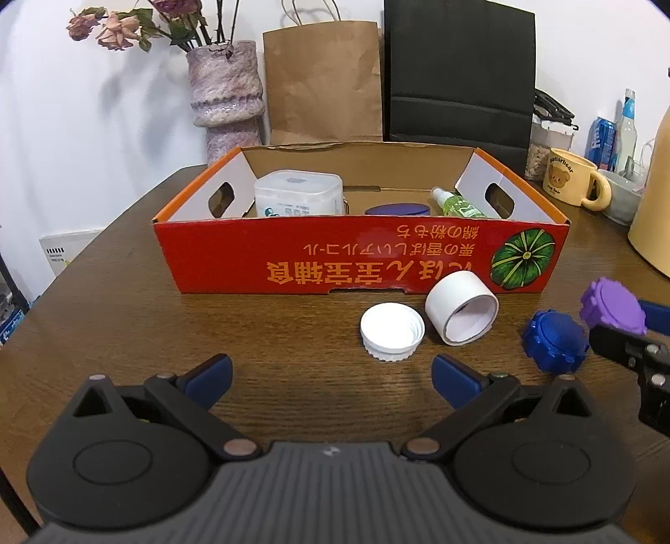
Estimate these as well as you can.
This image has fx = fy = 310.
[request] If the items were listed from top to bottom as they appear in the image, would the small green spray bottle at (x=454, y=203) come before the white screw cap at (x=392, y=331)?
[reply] Yes
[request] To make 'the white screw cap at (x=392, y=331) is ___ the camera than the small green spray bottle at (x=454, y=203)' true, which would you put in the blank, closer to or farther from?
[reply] Closer to
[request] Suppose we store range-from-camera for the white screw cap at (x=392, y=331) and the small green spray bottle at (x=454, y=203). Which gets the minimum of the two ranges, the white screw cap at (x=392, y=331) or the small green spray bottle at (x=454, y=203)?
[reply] The white screw cap
